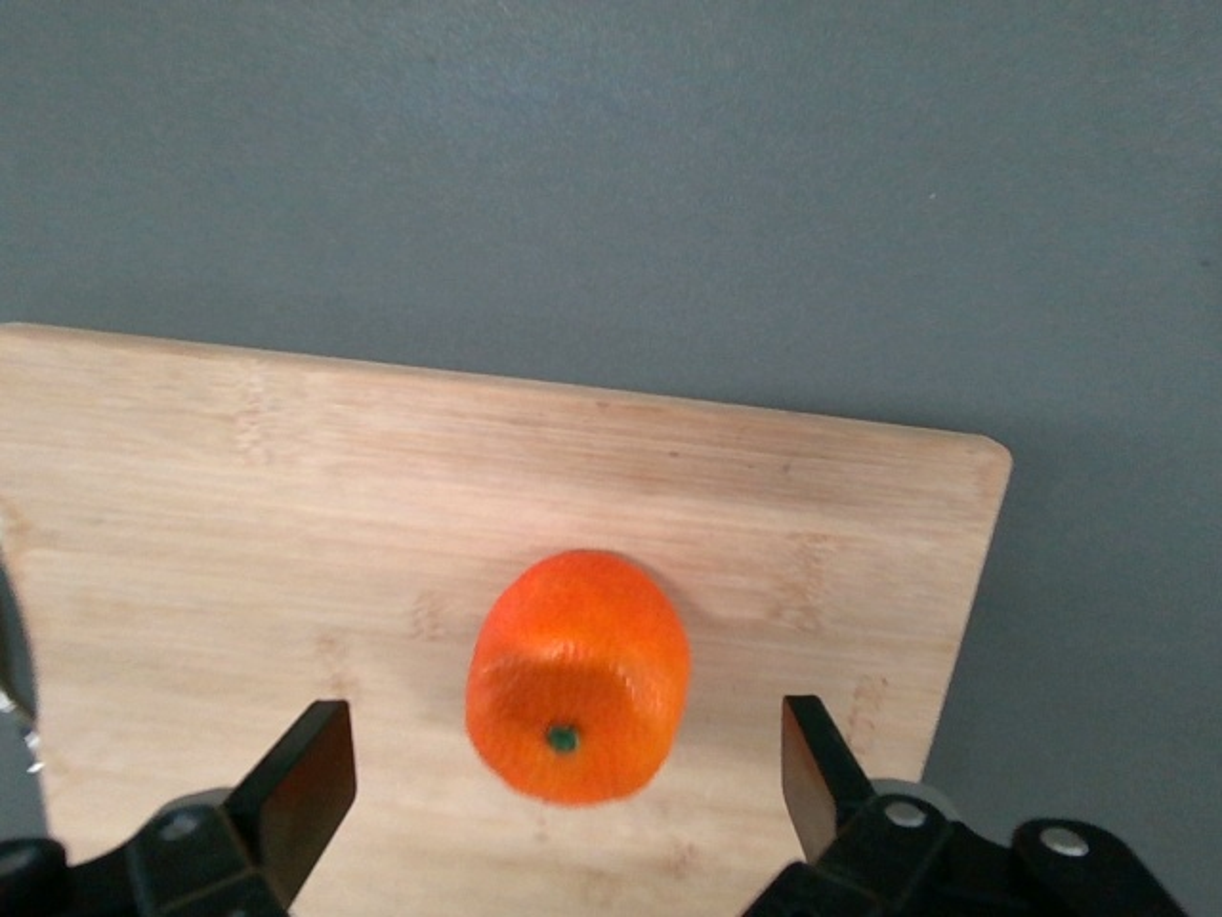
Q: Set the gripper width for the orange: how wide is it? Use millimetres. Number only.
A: 63
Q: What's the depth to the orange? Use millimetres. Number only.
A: 199
